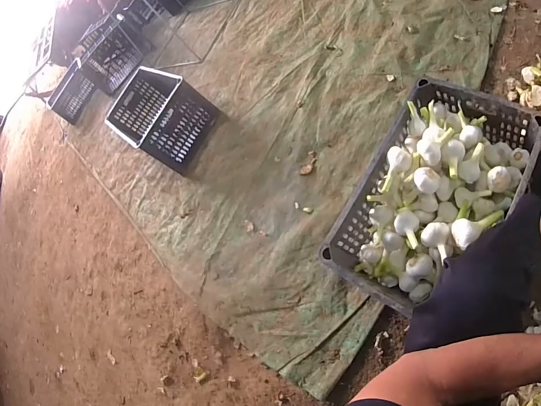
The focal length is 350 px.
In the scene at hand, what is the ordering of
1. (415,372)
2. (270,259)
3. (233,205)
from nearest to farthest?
(415,372)
(270,259)
(233,205)

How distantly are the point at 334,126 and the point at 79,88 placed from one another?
86.82 inches

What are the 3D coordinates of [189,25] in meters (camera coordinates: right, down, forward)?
(-0.509, -1.036, 1.866)

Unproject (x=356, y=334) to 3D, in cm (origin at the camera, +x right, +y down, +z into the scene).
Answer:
(19.3, 31.9, 77.4)

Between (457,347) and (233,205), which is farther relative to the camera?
(233,205)

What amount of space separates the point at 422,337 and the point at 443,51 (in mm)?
902

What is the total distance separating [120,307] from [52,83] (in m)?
3.361

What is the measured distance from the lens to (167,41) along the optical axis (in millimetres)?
1924

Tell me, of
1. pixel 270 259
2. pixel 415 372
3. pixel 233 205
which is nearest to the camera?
pixel 415 372

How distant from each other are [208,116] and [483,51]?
0.997m

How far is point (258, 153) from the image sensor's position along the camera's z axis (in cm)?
113.5

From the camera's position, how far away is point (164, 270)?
118.7cm

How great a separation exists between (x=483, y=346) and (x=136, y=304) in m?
1.196

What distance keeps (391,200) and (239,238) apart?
518 millimetres

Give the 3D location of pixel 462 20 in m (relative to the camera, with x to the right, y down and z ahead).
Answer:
(0.626, -0.578, 0.900)

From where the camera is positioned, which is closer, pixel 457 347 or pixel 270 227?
pixel 457 347

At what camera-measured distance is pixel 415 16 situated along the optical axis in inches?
39.51

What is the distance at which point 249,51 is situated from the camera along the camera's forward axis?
1.390 m

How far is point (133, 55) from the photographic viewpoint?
2.075 m

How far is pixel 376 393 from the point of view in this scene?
28.7 cm

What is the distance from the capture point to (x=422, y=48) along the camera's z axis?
37.56 inches

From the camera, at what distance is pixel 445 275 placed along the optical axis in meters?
0.359
